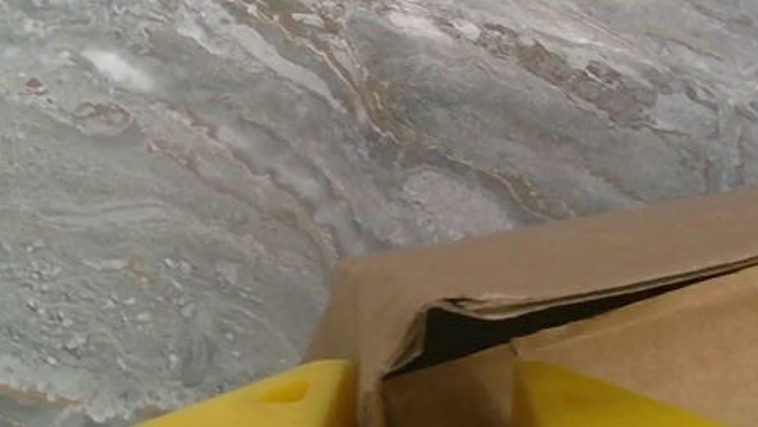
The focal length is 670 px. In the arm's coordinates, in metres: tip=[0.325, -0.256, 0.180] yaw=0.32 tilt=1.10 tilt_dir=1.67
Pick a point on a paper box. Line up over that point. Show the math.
Paper box: at (719, 302)
Where the gripper would land: (432, 400)
Offset right in the picture ≈ 0.058 m
Offset up in the picture ≈ 0.023 m
Picture right, in the arm's axes = (cos(yaw), sin(yaw)) = (cos(0.32), sin(0.32)) = (0.949, 0.315)
Picture up, in the arm's axes = (-sin(yaw), cos(yaw)) = (-0.315, 0.949)
Move = offset right * picture right + offset up * picture up = 0.058 * (0.949, 0.315) + 0.023 * (-0.315, 0.949) = (0.048, 0.040) m
New position = tip + move = (0.325, -0.256) + (0.048, 0.040) = (0.373, -0.216) m
Length of the move = sqrt(0.048^2 + 0.040^2) = 0.062 m
Lined up to begin with (within 0.02 m)? 0.062 >= 0.02, so no
